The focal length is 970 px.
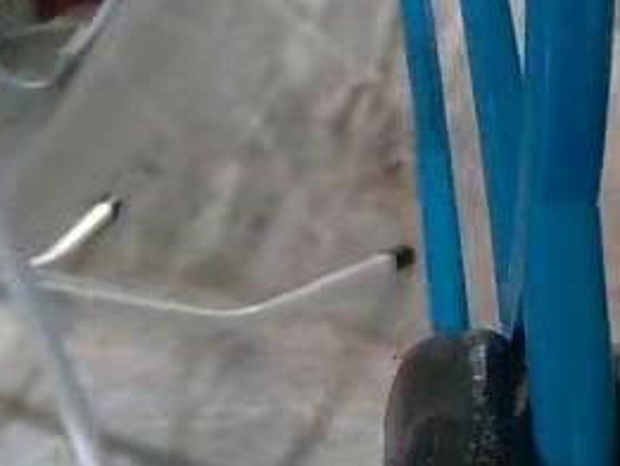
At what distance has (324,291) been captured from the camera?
107.4 cm

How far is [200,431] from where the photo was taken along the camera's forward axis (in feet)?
3.637

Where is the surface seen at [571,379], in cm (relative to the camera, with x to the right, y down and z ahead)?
(2.0, 1.1, 7.0)

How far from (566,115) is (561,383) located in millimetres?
20

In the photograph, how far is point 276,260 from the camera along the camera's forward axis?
121.7cm

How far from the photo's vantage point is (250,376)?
1.125 m

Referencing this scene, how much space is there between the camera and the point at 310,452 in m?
1.019

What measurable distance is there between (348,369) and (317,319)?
9.1cm

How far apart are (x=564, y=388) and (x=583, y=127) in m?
0.020

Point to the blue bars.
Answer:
(554, 34)

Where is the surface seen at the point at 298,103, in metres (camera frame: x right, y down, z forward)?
(-0.013, -0.180, 1.394)

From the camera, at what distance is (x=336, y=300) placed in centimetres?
112.9

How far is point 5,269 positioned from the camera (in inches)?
31.01

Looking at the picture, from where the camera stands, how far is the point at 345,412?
103.1 cm
